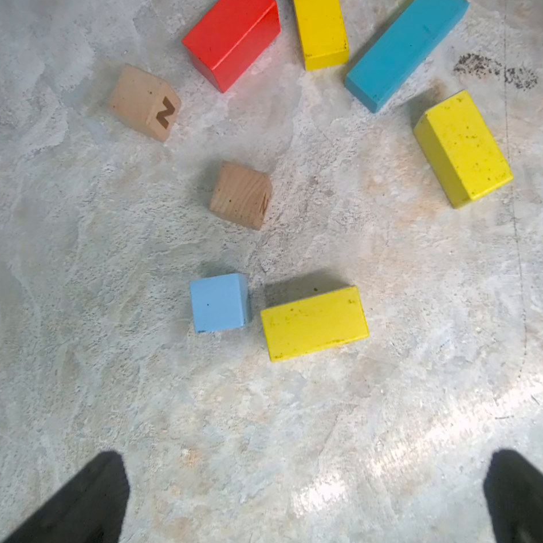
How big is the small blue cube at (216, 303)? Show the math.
Actual span ≈ 3.3 cm
Edges: (191, 307), (248, 299)
Span in pixels = sqrt((248 - 191)^2 + (307 - 299)^2) = 58 px
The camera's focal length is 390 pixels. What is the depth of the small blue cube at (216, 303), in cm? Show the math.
Depth = focal length * actual span / span in pixels = 390 * 3.3 / 58 = 22.2 cm
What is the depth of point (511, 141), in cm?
25.7
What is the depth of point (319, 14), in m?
0.252
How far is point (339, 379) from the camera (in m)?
0.245
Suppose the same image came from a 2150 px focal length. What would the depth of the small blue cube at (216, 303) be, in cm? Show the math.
Depth = focal length * actual span / span in pixels = 2150 * 3.3 / 58 = 122.3 cm
